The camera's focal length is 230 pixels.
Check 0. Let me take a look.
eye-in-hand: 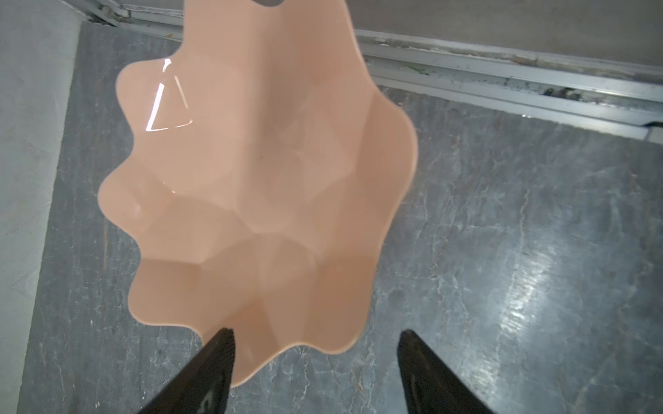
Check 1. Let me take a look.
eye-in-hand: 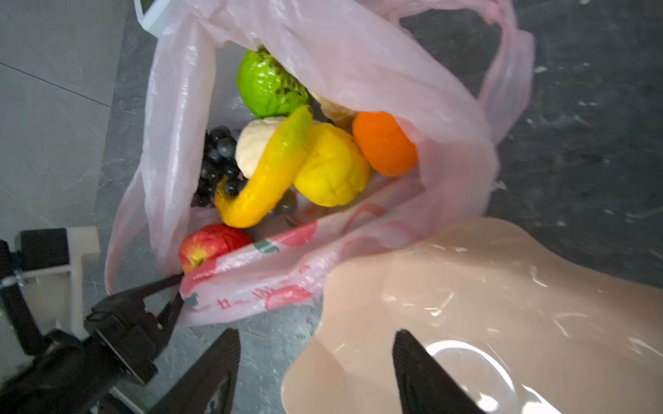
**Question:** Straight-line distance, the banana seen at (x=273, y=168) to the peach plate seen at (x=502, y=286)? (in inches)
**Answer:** 6.6 inches.

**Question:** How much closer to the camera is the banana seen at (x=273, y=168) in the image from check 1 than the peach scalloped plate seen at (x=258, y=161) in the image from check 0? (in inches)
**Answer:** 1.8 inches.

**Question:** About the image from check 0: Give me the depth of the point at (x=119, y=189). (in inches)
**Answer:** 8.2 inches.

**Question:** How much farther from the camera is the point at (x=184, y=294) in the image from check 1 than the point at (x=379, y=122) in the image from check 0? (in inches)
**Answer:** 4.0 inches.

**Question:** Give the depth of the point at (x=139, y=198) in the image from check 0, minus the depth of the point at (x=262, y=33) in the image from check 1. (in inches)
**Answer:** 2.2 inches.

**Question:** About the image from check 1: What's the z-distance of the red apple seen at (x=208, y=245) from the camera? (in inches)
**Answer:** 9.0 inches.

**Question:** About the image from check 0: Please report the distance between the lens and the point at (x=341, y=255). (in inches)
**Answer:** 6.3 inches.

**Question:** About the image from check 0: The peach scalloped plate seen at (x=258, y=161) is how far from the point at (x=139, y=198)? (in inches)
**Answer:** 4.4 inches.

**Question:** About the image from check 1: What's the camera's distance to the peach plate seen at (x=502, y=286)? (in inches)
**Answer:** 5.6 inches.

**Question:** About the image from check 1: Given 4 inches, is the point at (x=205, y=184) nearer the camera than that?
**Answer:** No.

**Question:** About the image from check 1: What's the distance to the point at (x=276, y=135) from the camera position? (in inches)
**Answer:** 6.6 inches.

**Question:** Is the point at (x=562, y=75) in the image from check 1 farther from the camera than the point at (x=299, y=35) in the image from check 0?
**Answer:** Yes.

